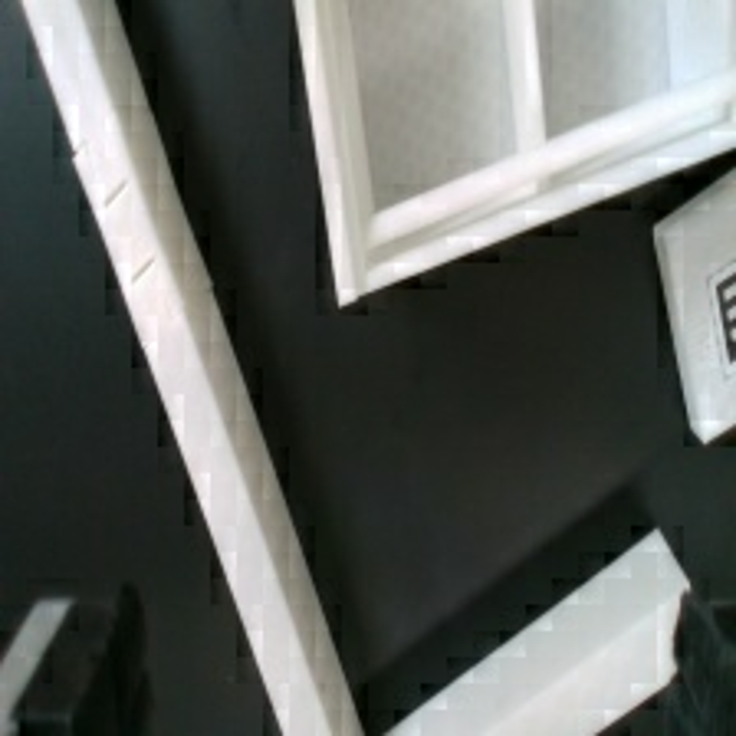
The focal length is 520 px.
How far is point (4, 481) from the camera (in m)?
0.261
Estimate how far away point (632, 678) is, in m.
0.215
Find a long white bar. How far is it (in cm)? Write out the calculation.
Position in the image: (83, 44)
Opposite edges: (157, 379), (231, 354)
Apparent size = √((231 - 157)² + (379 - 354)²) = 78 px
Actual size ≈ 3.2 cm
Depth = focal length × actual size / apparent size = 520 × 3.2 / 78 = 21.3 cm
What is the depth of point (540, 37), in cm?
21.3
